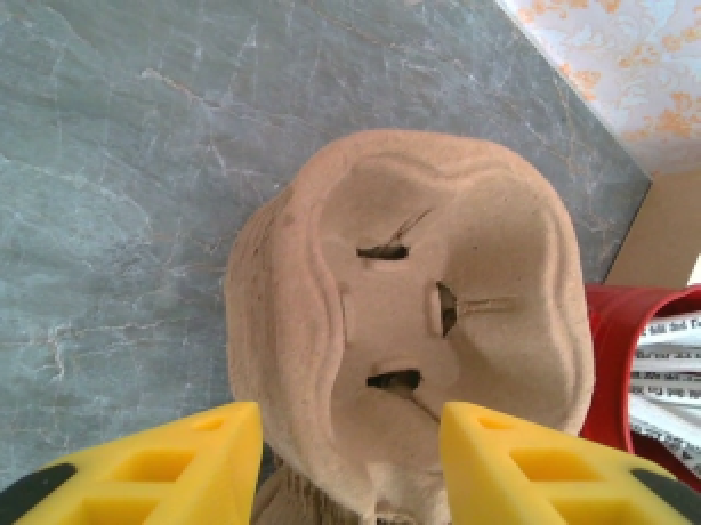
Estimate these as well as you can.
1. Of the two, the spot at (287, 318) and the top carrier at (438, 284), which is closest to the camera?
The spot at (287, 318)
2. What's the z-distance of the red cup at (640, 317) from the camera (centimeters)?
16.0 cm
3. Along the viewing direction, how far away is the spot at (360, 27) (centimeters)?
23.5 cm
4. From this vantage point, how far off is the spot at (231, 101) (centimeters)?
20.4 cm
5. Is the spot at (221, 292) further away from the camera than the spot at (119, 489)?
Yes
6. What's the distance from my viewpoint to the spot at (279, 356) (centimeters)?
10.4 cm
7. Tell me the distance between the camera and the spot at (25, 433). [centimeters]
16.7 cm
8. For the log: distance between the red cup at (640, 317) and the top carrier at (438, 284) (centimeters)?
7.5 cm
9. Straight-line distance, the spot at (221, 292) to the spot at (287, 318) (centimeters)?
10.7 cm
